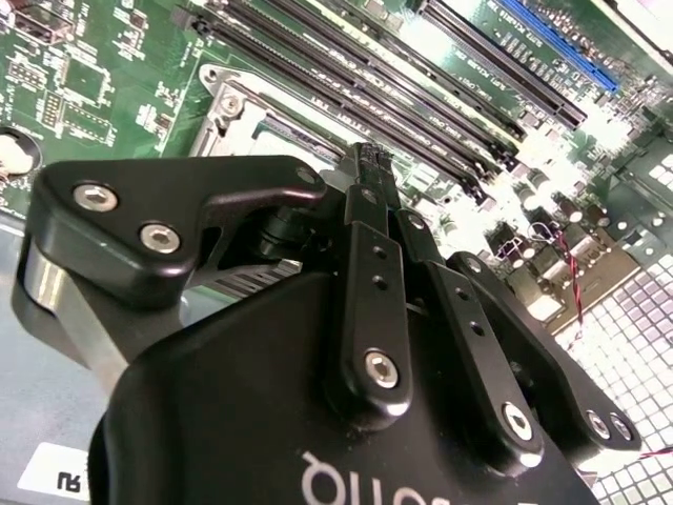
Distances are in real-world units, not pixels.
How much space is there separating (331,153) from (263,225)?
0.090 meters

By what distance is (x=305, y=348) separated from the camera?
0.075 m

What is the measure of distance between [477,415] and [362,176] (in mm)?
91

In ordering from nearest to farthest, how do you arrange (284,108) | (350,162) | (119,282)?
(119,282)
(350,162)
(284,108)

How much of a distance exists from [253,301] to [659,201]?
195mm

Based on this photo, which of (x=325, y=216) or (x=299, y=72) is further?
(x=299, y=72)

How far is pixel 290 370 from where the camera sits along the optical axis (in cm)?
6.9

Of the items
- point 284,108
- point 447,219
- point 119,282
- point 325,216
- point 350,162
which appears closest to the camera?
point 119,282

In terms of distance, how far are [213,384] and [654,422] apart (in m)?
0.184

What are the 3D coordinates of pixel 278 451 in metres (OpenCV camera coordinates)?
(-0.008, 0.028, 0.057)

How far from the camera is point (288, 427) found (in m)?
0.061

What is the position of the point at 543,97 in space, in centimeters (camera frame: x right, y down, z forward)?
(8.9, -6.5, 17.5)

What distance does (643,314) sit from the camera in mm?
188

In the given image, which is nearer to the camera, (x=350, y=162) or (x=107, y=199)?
(x=107, y=199)

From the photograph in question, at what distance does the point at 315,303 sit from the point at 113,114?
6.05 inches

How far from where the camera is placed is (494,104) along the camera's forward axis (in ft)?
0.605

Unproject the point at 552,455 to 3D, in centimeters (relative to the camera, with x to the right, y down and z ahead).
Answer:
(4.3, 4.0, 8.1)

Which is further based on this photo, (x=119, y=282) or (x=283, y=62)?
(x=283, y=62)

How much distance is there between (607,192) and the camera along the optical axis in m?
0.213

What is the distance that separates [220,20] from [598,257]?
0.213 m

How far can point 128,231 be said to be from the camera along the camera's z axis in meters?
0.072

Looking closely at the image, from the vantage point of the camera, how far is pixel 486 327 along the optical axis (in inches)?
3.70

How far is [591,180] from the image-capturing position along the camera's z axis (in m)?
0.208
